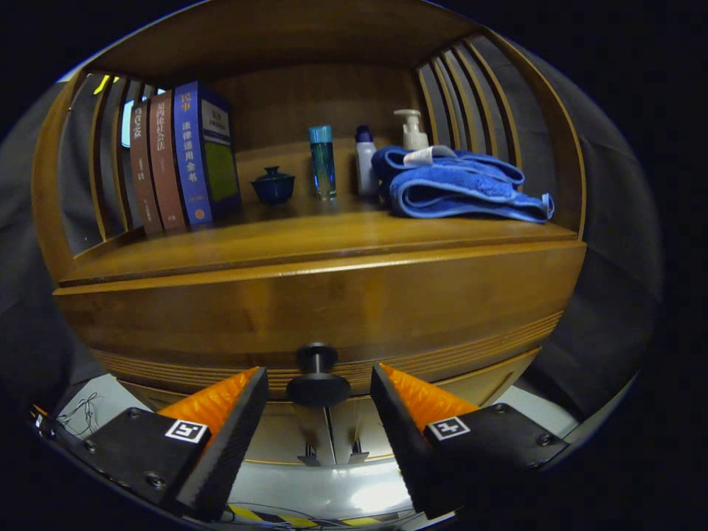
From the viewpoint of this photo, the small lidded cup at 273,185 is 33.2 cm away.
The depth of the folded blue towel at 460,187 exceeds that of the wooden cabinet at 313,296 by 6.7 cm.
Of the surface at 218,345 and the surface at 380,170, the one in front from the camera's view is the surface at 218,345.
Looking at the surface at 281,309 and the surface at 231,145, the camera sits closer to the surface at 281,309.
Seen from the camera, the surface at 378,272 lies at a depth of 12.9 cm.
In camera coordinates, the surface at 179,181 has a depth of 26.2 cm.
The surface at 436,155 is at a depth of 21.5 cm.
